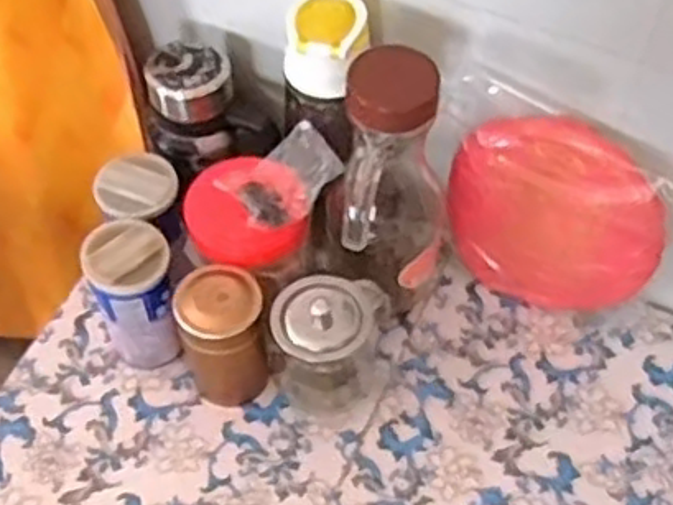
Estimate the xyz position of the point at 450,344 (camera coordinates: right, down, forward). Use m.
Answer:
(0.098, 0.080, 0.816)

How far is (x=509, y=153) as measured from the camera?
0.738 metres

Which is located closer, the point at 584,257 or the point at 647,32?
the point at 647,32

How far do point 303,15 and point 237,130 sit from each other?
14.4 cm

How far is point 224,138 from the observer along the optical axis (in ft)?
2.703

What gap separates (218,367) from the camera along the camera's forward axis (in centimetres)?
77.6

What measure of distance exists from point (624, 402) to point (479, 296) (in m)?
0.154

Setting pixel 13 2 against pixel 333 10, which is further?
pixel 13 2

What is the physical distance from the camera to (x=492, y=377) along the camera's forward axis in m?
0.796

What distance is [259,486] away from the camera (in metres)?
0.741

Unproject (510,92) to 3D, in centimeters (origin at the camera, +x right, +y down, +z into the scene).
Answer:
(13.1, -11.9, 72.5)

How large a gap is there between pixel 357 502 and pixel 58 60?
0.467m

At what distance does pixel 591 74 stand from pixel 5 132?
59.6 cm

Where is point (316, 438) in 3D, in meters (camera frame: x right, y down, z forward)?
(-0.016, 0.152, 0.766)

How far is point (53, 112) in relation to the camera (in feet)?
3.026

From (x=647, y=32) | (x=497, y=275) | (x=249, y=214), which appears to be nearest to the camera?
(x=647, y=32)

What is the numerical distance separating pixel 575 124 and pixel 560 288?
156 mm

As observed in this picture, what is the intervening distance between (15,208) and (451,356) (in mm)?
552

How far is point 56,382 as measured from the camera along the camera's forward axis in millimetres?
795

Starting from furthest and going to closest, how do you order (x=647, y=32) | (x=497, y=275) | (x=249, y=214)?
(x=497, y=275), (x=249, y=214), (x=647, y=32)

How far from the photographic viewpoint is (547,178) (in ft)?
2.390

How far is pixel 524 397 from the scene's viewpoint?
78.4 centimetres

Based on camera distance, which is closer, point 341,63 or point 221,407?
point 341,63
